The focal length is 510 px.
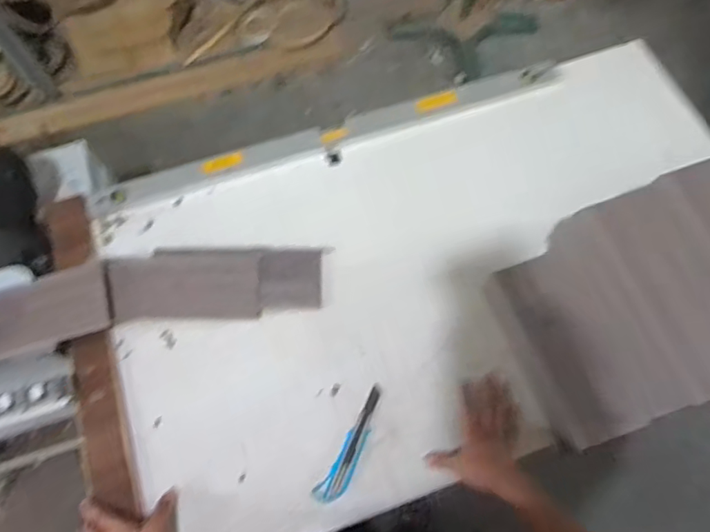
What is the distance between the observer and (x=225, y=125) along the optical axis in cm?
202.7

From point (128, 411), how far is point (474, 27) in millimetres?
2091

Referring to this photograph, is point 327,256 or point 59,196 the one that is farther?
point 59,196

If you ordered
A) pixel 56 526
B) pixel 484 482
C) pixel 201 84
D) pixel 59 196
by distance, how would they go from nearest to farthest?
1. pixel 484 482
2. pixel 59 196
3. pixel 56 526
4. pixel 201 84

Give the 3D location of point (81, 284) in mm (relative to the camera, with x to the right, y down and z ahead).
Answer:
(-492, 33, 921)

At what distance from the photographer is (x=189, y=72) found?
6.840 ft

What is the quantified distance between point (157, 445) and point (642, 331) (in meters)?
0.760

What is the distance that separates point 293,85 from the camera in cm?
206.3

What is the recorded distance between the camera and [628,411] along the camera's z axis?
0.746 meters

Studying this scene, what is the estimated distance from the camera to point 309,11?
6.713 feet

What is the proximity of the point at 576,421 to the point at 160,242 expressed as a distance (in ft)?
2.595

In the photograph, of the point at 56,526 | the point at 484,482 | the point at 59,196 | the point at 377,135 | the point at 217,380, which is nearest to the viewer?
the point at 484,482

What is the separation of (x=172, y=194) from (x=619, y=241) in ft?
2.575

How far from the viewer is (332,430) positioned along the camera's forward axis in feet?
2.739

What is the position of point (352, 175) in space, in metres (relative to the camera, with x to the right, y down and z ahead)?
(-0.006, -0.184, 1.040)

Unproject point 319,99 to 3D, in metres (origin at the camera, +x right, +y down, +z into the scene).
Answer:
(-0.145, -0.686, 2.107)

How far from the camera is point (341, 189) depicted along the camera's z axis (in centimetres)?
104.1

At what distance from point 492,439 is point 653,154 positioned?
2.160 feet

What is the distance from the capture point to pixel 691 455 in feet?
5.310

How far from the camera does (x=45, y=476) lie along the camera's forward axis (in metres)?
1.617

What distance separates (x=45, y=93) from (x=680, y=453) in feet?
8.631

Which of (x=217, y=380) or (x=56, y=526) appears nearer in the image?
(x=217, y=380)
